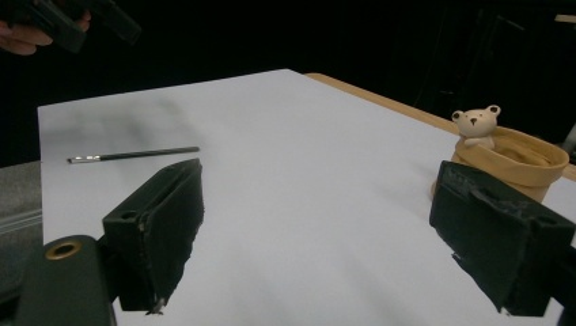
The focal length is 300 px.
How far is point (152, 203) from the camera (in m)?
0.071
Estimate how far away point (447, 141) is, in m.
0.423
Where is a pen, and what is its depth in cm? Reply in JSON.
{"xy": [87, 159], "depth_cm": 35.0}
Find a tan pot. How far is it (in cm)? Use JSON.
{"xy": [520, 171], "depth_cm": 22.8}
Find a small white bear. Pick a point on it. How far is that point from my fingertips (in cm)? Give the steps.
Where the fingertips would meet: pixel (310, 179), depth: about 11.2 cm
Small white bear: pixel (474, 121), depth: about 24.4 cm
Forward = object depth - fingertip depth = 24.4 - 11.2 = 13.2 cm
Right of the fingertips: about 14.7 cm
Down from the fingertips: about -4.1 cm
Total distance = sqrt(forward^2 + right^2 + down^2) = sqrt(13.2^2 + 14.7^2 + (-4.1)^2) = 20.2 cm
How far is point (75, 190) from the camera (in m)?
0.302
